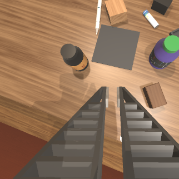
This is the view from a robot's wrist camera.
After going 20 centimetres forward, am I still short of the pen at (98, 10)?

Yes.

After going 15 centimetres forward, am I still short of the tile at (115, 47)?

Yes.

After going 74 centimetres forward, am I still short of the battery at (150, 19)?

No.

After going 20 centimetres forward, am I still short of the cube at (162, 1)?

Yes.

